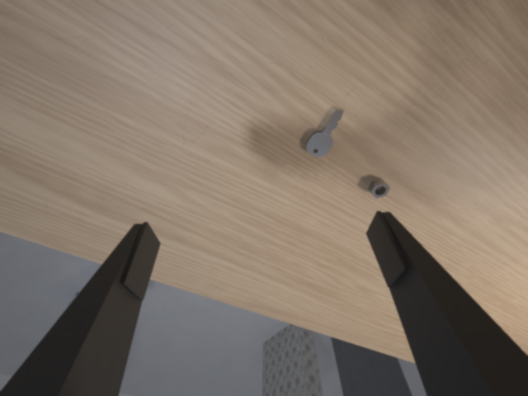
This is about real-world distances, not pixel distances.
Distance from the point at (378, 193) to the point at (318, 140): 8.5 cm
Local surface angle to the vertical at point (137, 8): 90 deg
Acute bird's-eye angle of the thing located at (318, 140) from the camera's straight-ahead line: 26 deg
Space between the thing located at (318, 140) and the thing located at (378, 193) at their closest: 5.8 cm
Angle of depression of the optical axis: 54 deg
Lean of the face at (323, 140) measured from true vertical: 90 deg
